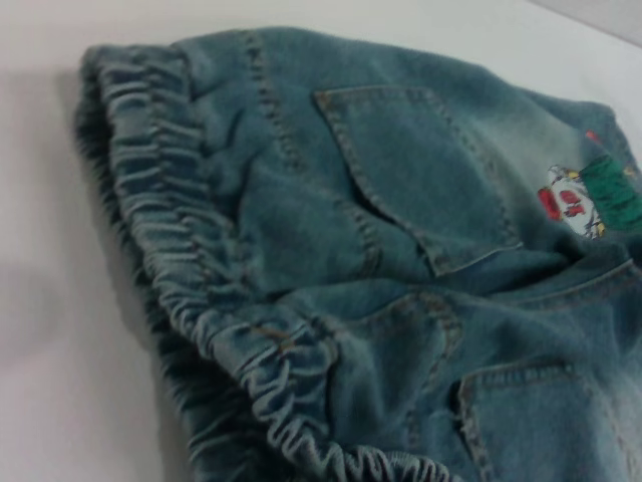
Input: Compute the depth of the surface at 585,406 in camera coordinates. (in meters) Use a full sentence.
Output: The camera is separated from the surface at 585,406 by 0.320 metres.
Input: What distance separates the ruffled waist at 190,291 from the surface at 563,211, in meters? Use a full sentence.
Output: The surface at 563,211 lies at a distance from the ruffled waist at 190,291 of about 0.310 metres.
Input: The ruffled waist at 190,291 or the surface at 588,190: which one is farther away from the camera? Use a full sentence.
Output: Of the ruffled waist at 190,291 and the surface at 588,190, the camera is farther from the surface at 588,190.
